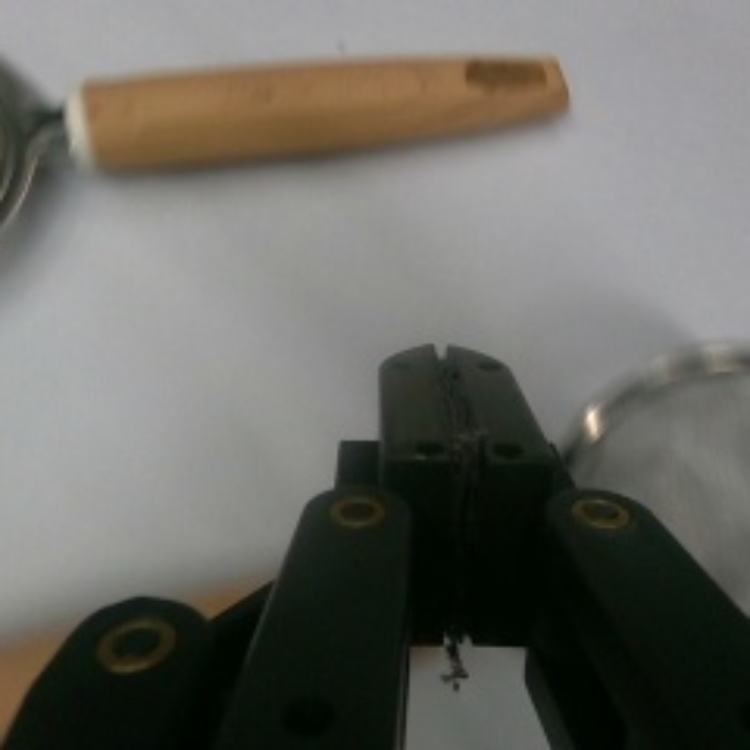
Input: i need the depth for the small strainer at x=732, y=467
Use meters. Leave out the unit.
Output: 0.164
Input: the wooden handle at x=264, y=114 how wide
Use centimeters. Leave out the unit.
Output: 1.9
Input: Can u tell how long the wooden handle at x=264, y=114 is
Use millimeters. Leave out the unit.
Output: 120
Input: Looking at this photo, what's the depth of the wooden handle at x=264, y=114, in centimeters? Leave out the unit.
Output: 15.6
